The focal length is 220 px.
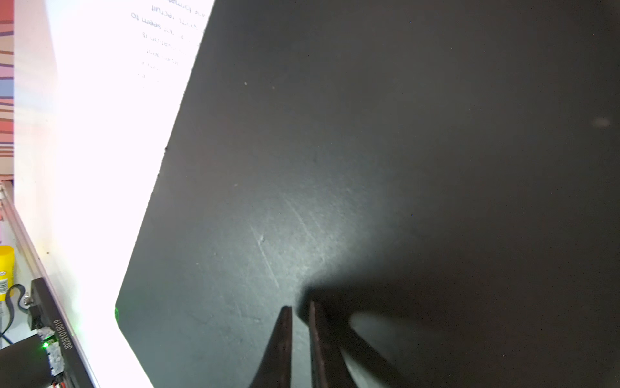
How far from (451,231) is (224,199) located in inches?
4.09

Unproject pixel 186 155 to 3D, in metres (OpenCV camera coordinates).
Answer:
(-0.068, -0.022, 0.132)

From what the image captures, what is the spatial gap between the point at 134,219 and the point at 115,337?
0.422ft

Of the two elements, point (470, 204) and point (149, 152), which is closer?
point (470, 204)

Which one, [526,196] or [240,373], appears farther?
[240,373]

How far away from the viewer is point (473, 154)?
0.066 metres

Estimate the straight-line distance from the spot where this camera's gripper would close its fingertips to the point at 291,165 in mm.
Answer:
63

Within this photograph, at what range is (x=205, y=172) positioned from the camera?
0.125 metres

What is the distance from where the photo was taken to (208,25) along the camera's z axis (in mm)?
114

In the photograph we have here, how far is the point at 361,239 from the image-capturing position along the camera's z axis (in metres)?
0.085

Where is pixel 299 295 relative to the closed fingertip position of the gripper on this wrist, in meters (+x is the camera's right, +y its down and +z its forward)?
(0.002, -0.006, 0.007)

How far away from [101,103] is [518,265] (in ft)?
0.893

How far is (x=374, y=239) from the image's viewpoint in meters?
0.083

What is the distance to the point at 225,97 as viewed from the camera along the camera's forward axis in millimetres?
112

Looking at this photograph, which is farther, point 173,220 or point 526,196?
point 173,220

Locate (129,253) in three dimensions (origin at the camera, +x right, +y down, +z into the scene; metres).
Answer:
(-0.140, 0.046, 0.180)

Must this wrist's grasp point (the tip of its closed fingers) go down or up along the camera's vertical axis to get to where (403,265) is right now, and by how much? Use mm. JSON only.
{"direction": "up", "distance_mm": 26}

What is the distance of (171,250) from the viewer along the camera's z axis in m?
0.150

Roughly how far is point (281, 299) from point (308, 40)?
109 millimetres

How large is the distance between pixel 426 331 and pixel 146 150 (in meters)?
0.187

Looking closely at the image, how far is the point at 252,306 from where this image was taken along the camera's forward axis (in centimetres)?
11.7

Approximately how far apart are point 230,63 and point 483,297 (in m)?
0.137

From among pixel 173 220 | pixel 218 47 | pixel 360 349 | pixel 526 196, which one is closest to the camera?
pixel 526 196

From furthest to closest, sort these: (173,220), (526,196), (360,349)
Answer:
(173,220)
(360,349)
(526,196)

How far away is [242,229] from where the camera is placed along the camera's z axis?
0.380 ft

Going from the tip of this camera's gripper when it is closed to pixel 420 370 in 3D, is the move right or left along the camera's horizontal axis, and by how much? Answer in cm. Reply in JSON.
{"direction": "right", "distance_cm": 4.6}

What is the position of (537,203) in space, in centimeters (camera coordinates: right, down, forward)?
(6.7, 0.2, 6.0)
